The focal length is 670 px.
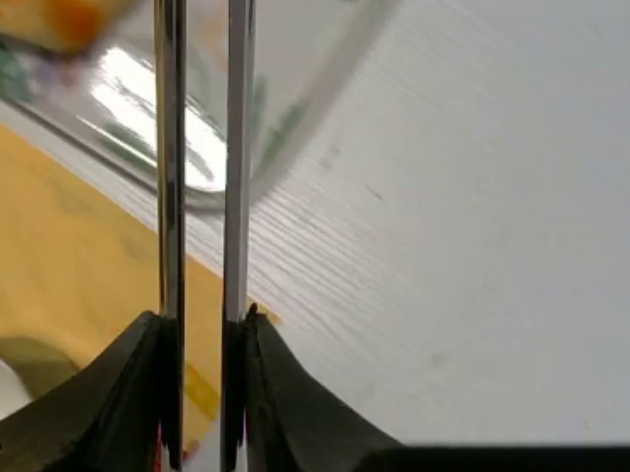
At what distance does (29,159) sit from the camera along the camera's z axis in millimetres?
359

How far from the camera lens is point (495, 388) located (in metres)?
0.375

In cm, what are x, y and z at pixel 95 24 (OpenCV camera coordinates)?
(-11.7, -11.3, 34.5)

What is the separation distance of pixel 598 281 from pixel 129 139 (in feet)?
0.896

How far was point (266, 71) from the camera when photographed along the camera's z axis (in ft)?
1.233

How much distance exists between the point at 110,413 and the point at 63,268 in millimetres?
289

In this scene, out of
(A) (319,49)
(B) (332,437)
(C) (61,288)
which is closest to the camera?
(B) (332,437)

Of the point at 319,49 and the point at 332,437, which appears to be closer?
the point at 332,437

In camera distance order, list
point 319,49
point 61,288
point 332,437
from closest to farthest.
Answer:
point 332,437
point 61,288
point 319,49

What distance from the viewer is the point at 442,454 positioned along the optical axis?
0.114ft

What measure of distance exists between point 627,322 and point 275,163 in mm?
214

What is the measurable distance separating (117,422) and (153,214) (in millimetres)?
284

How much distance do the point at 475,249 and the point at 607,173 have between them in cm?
8.8

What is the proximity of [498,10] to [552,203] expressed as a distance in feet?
0.379

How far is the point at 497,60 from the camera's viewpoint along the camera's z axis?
39.6 cm

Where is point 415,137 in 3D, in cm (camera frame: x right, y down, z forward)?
(5.6, -5.5, 38.6)

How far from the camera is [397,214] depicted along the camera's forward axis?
1.246 feet

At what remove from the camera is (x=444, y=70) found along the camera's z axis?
392 millimetres

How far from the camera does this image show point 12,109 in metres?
0.362

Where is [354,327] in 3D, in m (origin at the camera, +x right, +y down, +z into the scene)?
(0.021, 0.050, 0.370)

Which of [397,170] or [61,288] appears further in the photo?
[397,170]

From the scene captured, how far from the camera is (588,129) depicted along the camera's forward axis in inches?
15.64
